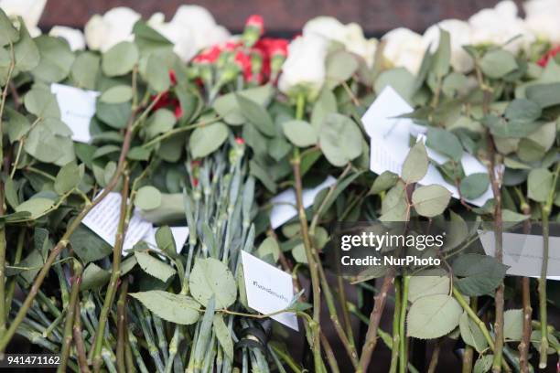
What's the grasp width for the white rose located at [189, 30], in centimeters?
5.4 centimetres wide.
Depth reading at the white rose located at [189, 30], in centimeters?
Around 96.7 centimetres.
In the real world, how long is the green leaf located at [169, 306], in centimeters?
It's 5.0 centimetres long.
